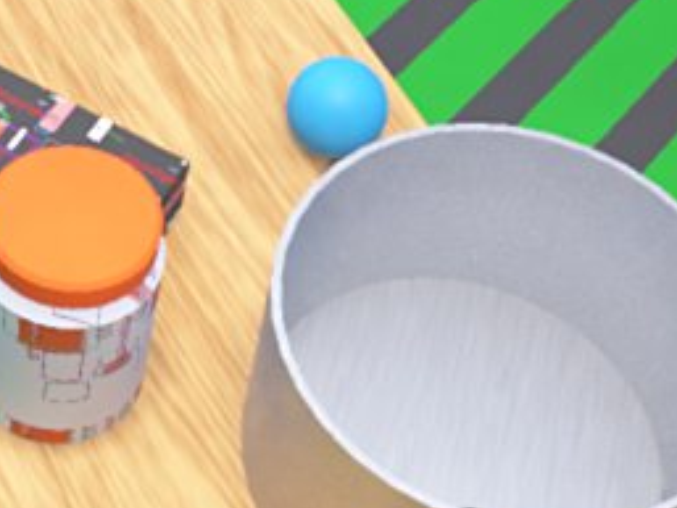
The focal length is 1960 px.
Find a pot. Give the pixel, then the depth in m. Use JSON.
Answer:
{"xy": [496, 396], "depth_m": 0.769}

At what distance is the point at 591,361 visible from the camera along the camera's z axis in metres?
0.79

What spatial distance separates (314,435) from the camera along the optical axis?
64.8 cm

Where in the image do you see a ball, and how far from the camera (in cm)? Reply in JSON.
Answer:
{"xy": [338, 106], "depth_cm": 79.8}

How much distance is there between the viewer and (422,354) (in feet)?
2.54

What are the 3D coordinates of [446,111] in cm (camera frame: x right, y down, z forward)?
(4.7, -6.2, 86.0)

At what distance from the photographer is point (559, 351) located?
2.583ft

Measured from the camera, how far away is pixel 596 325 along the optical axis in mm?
785

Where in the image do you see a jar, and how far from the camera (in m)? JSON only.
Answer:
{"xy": [64, 293], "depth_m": 0.646}

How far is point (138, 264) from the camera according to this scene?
0.65m

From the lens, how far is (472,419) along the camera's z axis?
0.76m

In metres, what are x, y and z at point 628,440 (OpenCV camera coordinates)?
(0.111, 0.072, 0.768)

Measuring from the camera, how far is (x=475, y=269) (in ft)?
2.60

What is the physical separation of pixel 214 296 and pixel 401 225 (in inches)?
3.15
